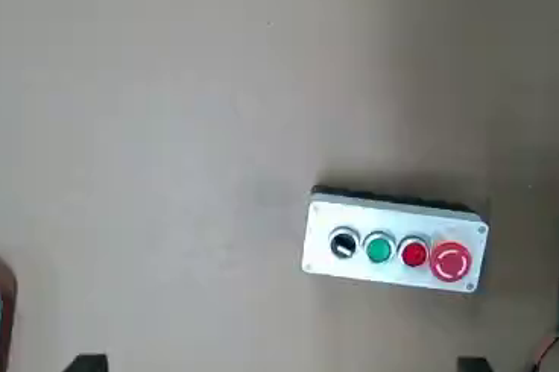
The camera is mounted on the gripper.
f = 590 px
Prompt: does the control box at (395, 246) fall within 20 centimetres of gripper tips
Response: No

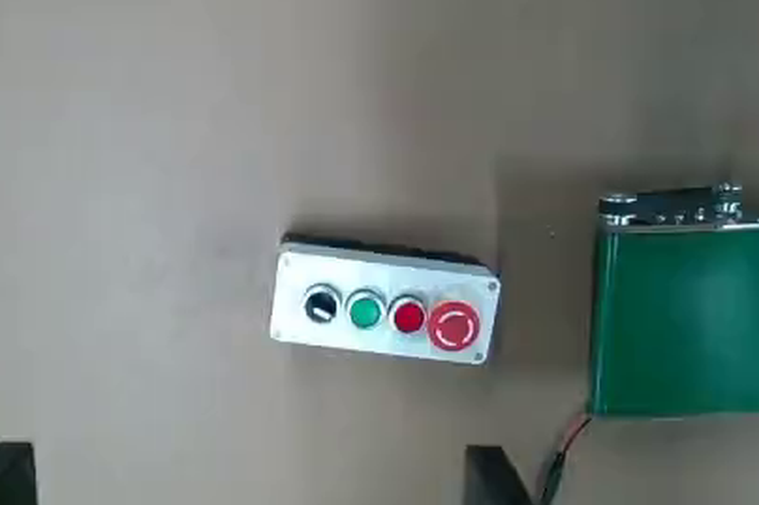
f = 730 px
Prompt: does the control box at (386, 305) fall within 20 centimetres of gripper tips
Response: No

